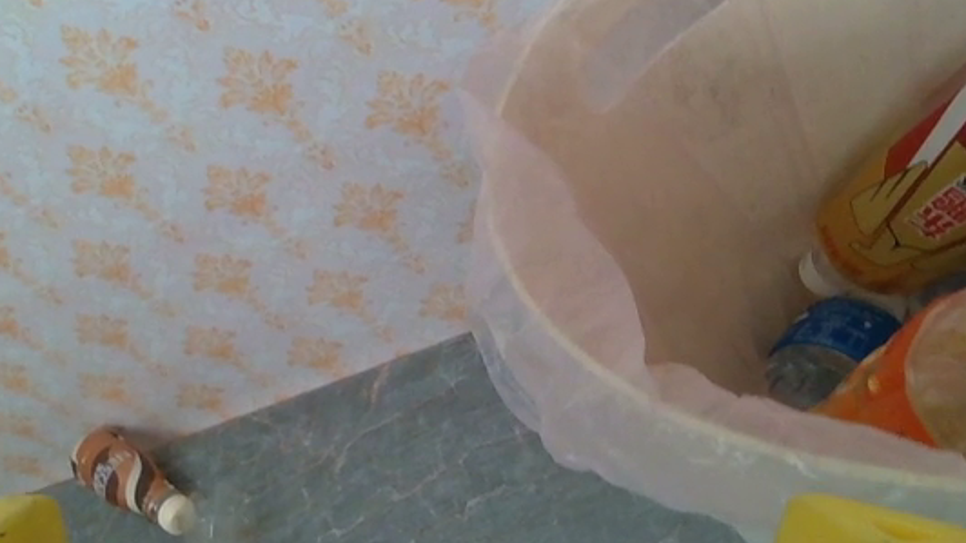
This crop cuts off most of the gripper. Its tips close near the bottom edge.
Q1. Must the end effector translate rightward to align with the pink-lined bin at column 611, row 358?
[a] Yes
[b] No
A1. [a] Yes

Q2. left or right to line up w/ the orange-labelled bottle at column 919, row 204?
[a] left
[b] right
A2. [b] right

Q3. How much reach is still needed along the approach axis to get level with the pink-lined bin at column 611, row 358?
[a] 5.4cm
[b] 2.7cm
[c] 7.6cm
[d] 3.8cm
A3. [c] 7.6cm

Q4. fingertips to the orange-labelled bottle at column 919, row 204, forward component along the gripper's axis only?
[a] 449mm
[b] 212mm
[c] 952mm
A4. [b] 212mm

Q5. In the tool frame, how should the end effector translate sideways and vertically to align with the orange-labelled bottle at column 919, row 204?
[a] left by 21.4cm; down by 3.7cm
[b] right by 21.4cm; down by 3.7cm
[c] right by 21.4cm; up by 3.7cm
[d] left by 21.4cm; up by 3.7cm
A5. [b] right by 21.4cm; down by 3.7cm

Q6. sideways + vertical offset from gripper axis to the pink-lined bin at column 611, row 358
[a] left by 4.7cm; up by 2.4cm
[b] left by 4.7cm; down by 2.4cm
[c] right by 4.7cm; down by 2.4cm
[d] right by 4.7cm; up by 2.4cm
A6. [c] right by 4.7cm; down by 2.4cm

